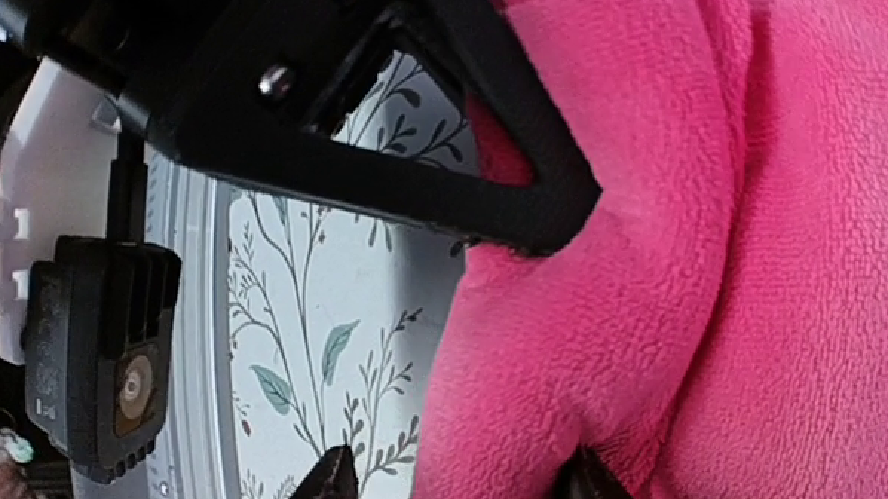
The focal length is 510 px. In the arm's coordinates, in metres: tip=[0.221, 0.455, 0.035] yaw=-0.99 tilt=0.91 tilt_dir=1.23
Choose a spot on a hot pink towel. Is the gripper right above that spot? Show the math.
Hot pink towel: pixel (723, 336)
Where the gripper would land: (457, 466)
Error right in the picture ~ 0.049 m
Error up in the picture ~ 0.023 m
Picture right, in the arm's axes = (cos(yaw), sin(yaw)) = (cos(-0.99), sin(-0.99)) = (0.549, -0.836)
Picture up, in the arm's axes = (-sin(yaw), cos(yaw)) = (0.836, 0.549)
Move = error right * picture right + error up * picture up = 0.049 * (0.549, -0.836) + 0.023 * (0.836, 0.549) = (0.046, -0.028) m
New position = tip + move = (0.221, 0.455) + (0.046, -0.028) = (0.267, 0.427) m
Distance to move = sqrt(0.046**2 + (-0.028)**2) = 0.054 m
Lined up (within 0.02 m)? 0.054 >= 0.02, so no
